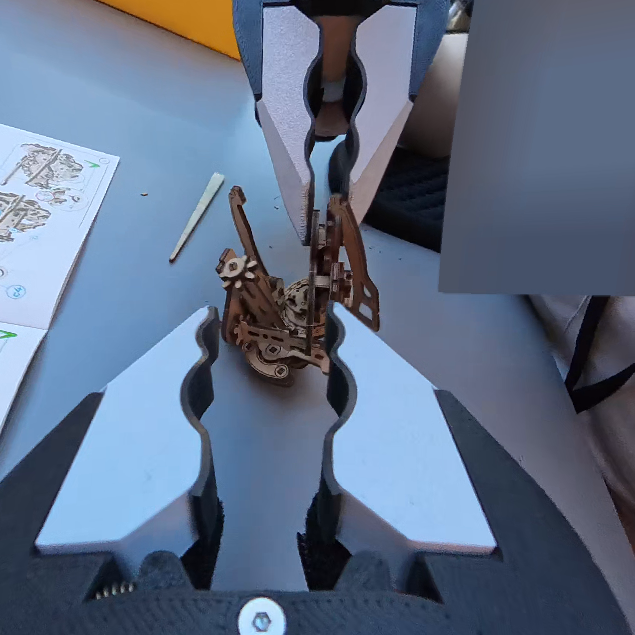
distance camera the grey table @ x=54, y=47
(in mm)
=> 334 millimeters
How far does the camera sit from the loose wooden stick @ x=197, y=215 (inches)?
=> 10.6 inches
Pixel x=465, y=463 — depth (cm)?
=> 7.7 centimeters
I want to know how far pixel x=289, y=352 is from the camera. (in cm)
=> 18.9 centimeters
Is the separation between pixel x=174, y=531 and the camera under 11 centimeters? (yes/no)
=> yes
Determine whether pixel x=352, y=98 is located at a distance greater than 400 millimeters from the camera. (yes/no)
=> no
